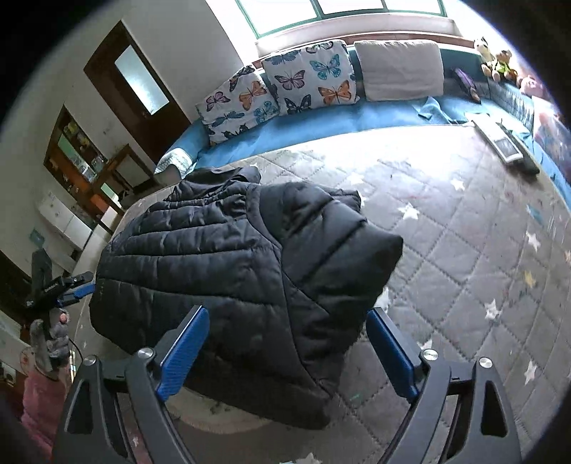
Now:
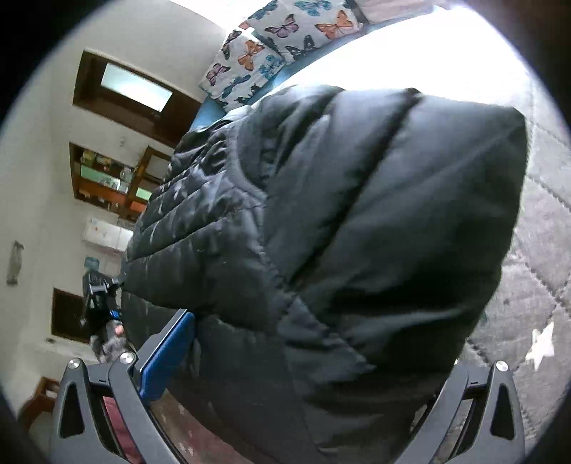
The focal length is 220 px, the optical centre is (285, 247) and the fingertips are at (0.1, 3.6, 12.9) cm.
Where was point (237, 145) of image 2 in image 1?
[259, 207]
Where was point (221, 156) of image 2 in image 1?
[240, 206]
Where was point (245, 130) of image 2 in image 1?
[271, 202]
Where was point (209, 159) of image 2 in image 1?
[230, 204]
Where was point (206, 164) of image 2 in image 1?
[226, 207]
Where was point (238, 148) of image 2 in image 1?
[263, 210]
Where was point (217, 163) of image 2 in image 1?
[236, 210]
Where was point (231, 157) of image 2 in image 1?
[255, 213]
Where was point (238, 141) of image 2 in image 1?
[262, 205]
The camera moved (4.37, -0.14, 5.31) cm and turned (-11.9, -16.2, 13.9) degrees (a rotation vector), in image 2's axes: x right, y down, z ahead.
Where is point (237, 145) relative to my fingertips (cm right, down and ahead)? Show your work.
Same point in image 1: (259, 207)
Lens distortion: small
Corrected for the turn = (259, 207) rotated by (11.9, 16.2, -13.9) degrees = (306, 158)
Disparity in x = 306 - 237 = 69 px
Pixels from centre = 306 - 285 = 21 px
Depth = (focal length · move right - pixels from centre · move ahead) / disparity = (220 · 4.37 - 21 · 5.31) / 69 = (961.4 - 111.51) / 69 = 849.89 / 69 = 12.3 cm
Right of the camera ≈ -3.0 cm
Down from the camera ≈ -6.3 cm
Offset = (right, down, depth) - fingertips = (-3.0, -6.3, 12.3) - (0.1, 3.6, 12.9) = (-3.1, -9.9, -0.6) cm
Is that point where the fingertips would close? no
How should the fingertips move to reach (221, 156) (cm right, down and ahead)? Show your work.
Same point in image 1: (240, 206)
Lens distortion: small
Corrected for the turn = (240, 206) rotated by (11.9, 16.2, -13.9) degrees = (287, 163)
Disparity in x = 287 - 221 = 66 px
Pixels from centre = 287 - 285 = 2 px
Depth = (focal length · move right - pixels from centre · move ahead) / disparity = (220 · 4.37 - 2 · 5.31) / 66 = (961.4 - 10.62) / 66 = 950.78 / 66 = 14.4 cm
Right of the camera ≈ -4.6 cm
Down from the camera ≈ -6.5 cm
Offset = (right, down, depth) - fingertips = (-4.6, -6.5, 14.4) - (0.1, 3.6, 12.9) = (-4.7, -10.1, 1.5) cm
Is that point where the fingertips would close? no
